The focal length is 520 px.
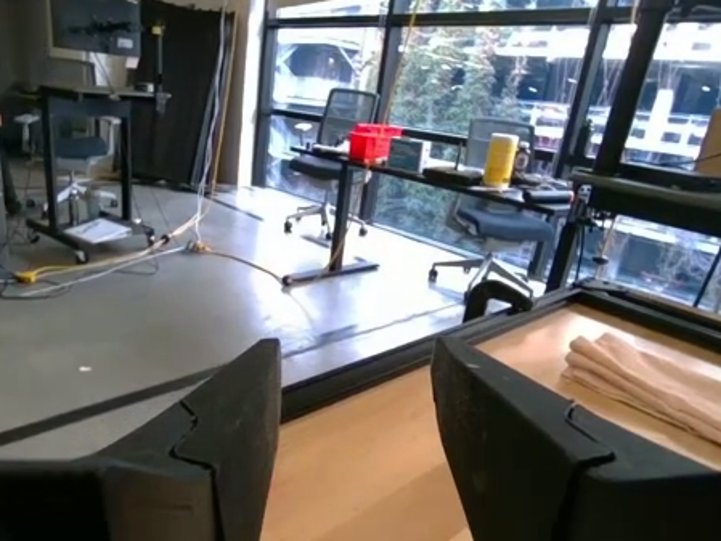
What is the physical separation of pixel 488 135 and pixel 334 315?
1.255m

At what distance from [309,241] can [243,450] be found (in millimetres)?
3843

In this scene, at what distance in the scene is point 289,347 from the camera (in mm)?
2301

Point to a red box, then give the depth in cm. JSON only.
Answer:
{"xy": [373, 140], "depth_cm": 260.5}

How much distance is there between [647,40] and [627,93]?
3.87 inches

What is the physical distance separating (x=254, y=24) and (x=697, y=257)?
3.942m

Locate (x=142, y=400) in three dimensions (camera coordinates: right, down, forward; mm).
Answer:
(-763, 455, 1734)

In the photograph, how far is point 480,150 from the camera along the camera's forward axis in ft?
9.371

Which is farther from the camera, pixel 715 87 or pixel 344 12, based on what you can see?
pixel 344 12

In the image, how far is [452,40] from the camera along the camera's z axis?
3.844 metres

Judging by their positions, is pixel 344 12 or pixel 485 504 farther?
pixel 344 12

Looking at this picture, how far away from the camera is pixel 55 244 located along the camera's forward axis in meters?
3.061

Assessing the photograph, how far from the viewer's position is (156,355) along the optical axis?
203.6cm

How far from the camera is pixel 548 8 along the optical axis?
3446 millimetres

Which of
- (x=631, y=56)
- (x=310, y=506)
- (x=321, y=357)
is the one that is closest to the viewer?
(x=310, y=506)

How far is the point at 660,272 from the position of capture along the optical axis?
3170 mm

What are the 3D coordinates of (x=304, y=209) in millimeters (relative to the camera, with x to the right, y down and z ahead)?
(-467, -493, 4198)

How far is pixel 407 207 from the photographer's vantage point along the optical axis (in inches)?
163.41
